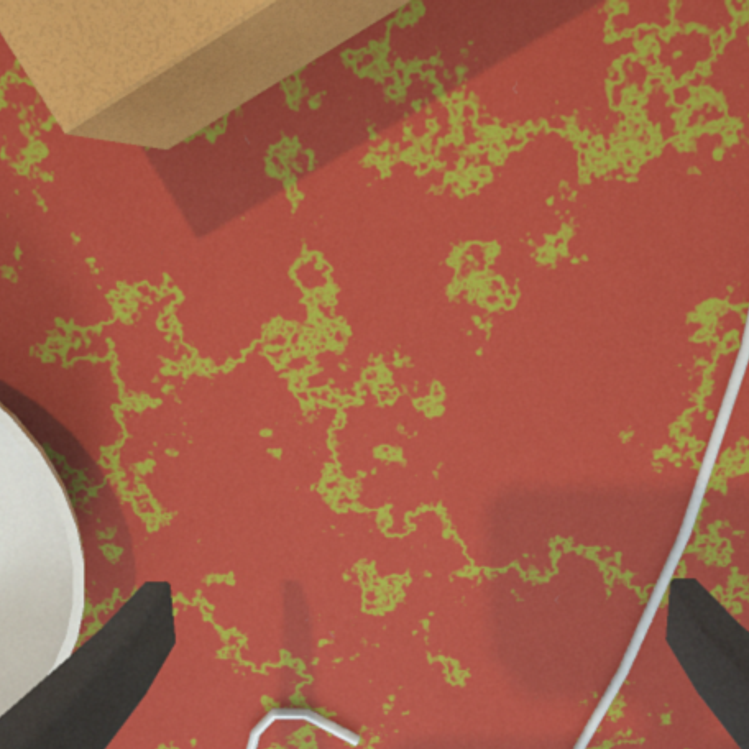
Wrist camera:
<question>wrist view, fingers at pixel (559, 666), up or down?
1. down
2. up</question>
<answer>1.</answer>
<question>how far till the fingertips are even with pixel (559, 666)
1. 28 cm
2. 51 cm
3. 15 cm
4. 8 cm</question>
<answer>4.</answer>
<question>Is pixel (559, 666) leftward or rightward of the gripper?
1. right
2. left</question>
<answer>1.</answer>
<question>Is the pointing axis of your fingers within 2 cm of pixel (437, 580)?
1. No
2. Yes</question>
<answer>1.</answer>
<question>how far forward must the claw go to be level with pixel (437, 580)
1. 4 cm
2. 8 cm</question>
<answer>2.</answer>
